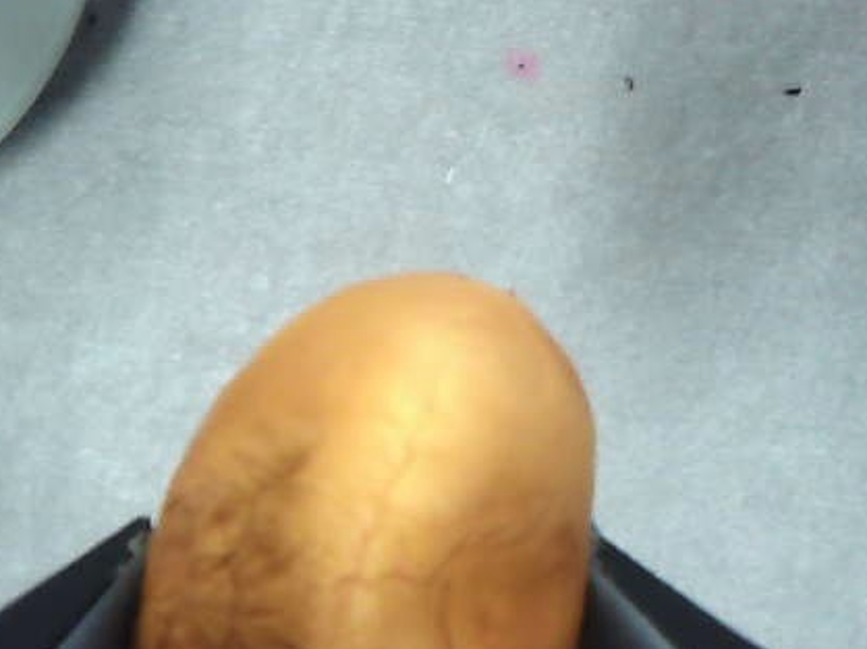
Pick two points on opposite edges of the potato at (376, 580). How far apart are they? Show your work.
Real size ≈ 5.0 cm
Endpoints: (147, 545), (582, 613)
Apparent size = √((582 - 147)² + (613 - 545)²) = 440 px
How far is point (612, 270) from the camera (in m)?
0.325
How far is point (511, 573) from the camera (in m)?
0.095
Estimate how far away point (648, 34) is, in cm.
32.1
